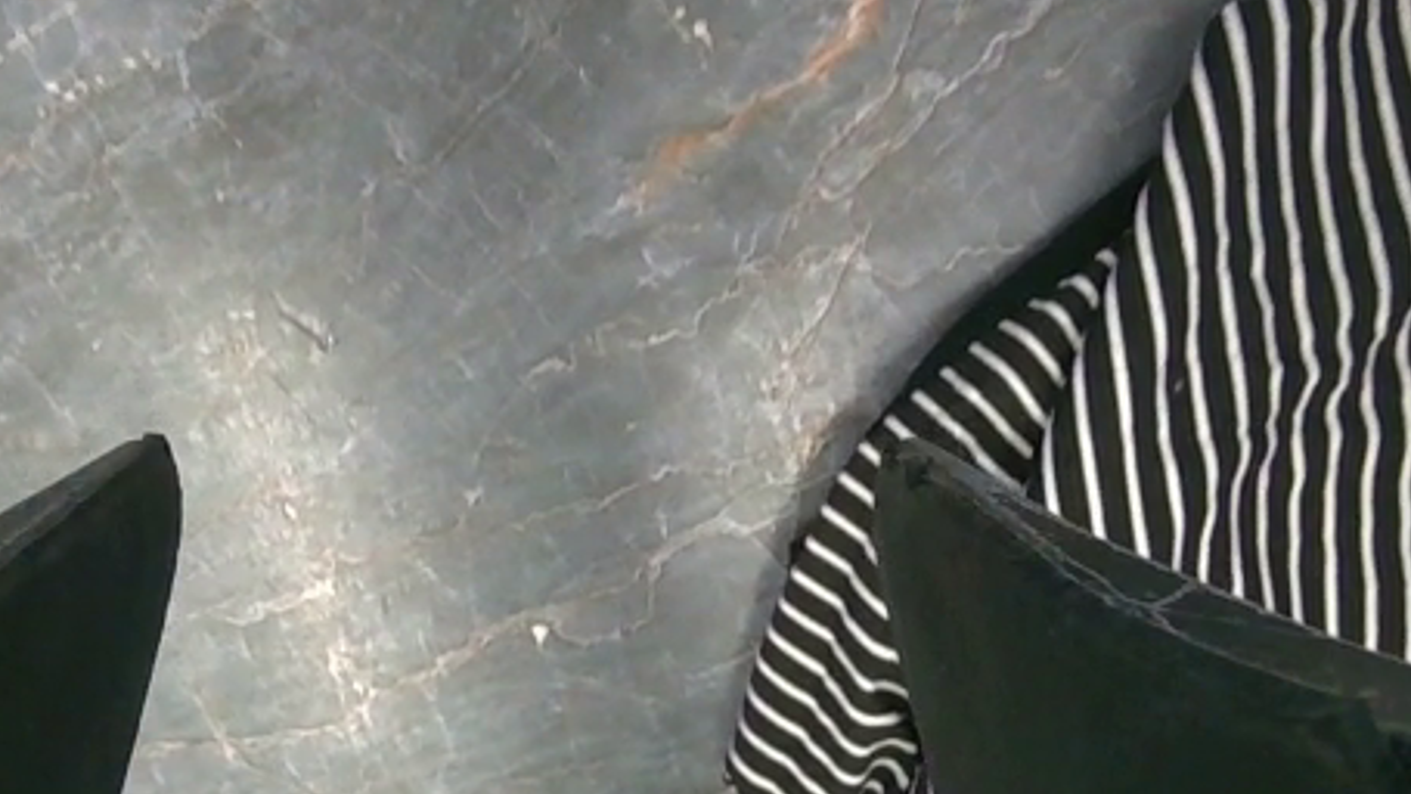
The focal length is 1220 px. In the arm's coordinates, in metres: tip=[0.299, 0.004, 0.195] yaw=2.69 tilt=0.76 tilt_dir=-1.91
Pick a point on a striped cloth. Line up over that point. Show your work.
Striped cloth: pixel (1285, 410)
Where the gripper would land: (597, 314)
Gap right in the picture ≈ 0.166 m
Gap up in the picture ≈ -0.017 m
Picture right, in the arm's axes = (cos(yaw), sin(yaw)) = (cos(2.69), sin(2.69)) = (-0.900, 0.436)
Picture up, in the arm's axes = (-sin(yaw), cos(yaw)) = (-0.436, -0.900)
Move = gap right * picture right + gap up * picture up = 0.166 * (-0.900, 0.436) + (-0.017) * (-0.436, -0.900) = (-0.142, 0.088) m
Goal = tip + move = (0.299, 0.004) + (-0.142, 0.088) = (0.157, 0.092) m
Distance to move = sqrt((-0.142)^2 + 0.088^2) = 0.167 m
Lined up already (within 0.02 m)? 0.167 >= 0.02, so no
